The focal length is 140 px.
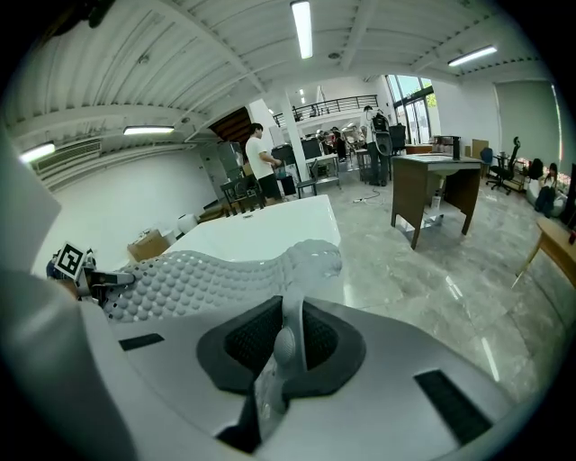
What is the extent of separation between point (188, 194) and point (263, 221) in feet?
13.315

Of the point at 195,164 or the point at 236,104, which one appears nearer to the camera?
the point at 236,104

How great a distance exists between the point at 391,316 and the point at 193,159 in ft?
18.969

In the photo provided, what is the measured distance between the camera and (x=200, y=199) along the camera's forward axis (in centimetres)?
411.9

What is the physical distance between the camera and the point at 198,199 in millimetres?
4035

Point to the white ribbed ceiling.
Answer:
[181, 73]

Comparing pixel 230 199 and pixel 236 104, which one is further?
pixel 230 199

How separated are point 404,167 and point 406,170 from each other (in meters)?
0.029

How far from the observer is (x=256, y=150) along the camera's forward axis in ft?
6.210

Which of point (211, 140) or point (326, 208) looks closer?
point (326, 208)

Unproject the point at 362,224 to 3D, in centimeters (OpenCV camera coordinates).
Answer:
(93.3, -2.7, 152.4)

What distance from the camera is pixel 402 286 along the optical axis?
2.368ft

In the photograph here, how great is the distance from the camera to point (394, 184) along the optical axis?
1.086m

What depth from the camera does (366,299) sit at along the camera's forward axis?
29.88 inches

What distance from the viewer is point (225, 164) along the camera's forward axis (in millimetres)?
3511

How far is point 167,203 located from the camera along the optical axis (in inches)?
117.83

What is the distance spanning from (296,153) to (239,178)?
1506 mm

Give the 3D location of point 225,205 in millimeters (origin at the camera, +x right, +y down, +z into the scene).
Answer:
(-1851, -648, 3931)
